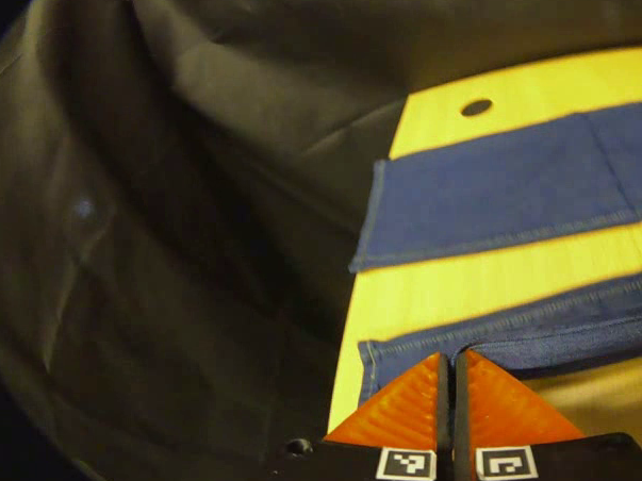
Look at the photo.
Input: From the camera's point of view, which is nearer: the spot at pixel x=489, y=123 or the spot at pixel x=285, y=188?
Output: the spot at pixel x=489, y=123
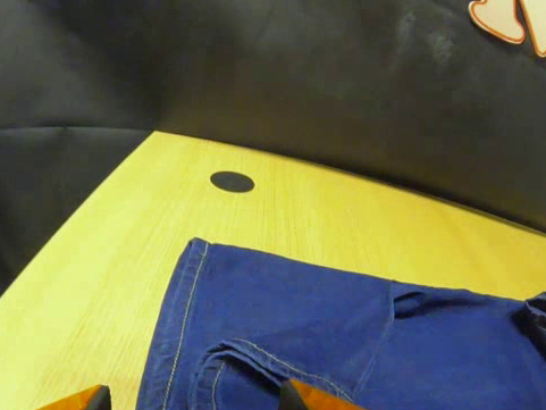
Input: From the camera's point of view, which is nearer: the spot at pixel x=300, y=354 or the spot at pixel x=132, y=59?
Output: the spot at pixel x=300, y=354
